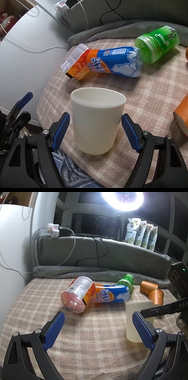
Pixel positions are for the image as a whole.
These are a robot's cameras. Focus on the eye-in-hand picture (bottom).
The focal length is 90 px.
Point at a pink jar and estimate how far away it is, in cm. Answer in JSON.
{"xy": [77, 296], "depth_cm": 21.5}
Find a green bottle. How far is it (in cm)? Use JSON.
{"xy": [126, 282], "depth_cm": 33.6}
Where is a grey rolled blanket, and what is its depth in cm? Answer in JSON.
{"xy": [100, 273], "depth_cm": 42.3}
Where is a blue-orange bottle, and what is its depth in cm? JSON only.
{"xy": [110, 293], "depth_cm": 28.3}
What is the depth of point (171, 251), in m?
1.12
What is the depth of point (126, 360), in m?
0.15
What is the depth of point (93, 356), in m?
0.16
